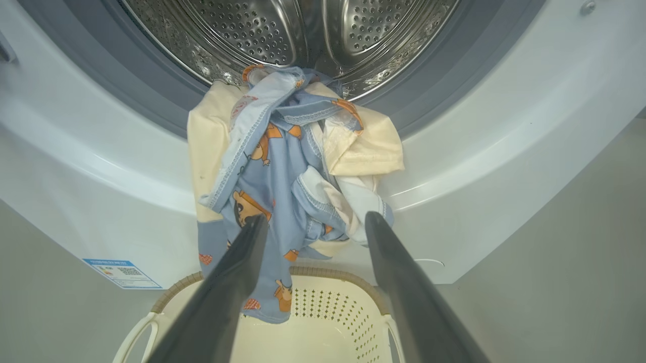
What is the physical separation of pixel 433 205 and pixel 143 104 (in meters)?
0.269

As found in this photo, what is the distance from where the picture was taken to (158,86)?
0.191 meters

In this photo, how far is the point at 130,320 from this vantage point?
37.8 centimetres

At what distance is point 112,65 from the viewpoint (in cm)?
16.4

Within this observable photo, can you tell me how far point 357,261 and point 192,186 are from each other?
0.742 feet

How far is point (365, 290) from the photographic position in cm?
30.3

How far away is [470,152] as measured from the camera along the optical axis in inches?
8.59

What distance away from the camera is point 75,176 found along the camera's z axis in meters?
0.201

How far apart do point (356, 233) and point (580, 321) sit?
50.8 cm

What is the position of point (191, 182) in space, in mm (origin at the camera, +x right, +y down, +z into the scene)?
(-124, 6, 234)

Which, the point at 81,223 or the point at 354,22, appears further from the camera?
the point at 354,22

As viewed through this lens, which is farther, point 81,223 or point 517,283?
point 517,283

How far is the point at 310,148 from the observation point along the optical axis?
0.195 metres

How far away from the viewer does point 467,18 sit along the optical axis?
0.160 metres

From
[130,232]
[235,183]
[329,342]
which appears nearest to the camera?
[235,183]

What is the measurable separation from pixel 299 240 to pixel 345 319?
0.750ft

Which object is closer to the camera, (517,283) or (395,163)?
(395,163)

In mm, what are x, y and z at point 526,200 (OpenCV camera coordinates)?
(212, 26, 252)

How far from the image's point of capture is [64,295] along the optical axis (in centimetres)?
39.5

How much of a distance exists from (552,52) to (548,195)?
157 millimetres

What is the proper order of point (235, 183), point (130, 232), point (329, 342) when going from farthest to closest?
point (329, 342) > point (130, 232) > point (235, 183)

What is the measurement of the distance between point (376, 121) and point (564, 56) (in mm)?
133

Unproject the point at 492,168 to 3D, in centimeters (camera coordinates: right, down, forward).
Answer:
(15.1, -0.7, 21.7)
